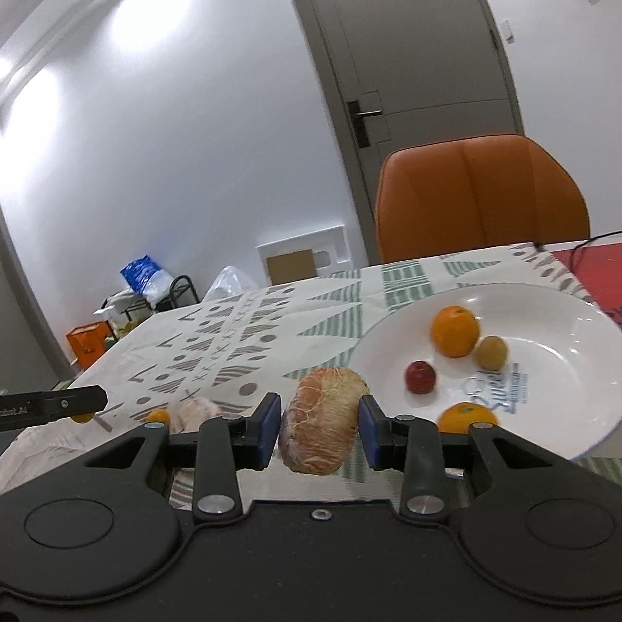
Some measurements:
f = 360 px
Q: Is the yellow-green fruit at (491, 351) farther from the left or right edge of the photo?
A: Left
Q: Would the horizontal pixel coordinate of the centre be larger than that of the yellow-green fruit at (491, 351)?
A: No
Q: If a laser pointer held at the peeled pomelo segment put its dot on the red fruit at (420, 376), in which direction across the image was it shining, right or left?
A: Right
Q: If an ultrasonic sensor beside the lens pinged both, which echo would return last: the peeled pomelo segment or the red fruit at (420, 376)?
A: The red fruit
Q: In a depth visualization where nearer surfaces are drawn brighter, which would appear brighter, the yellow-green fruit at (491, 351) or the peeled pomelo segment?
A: The peeled pomelo segment
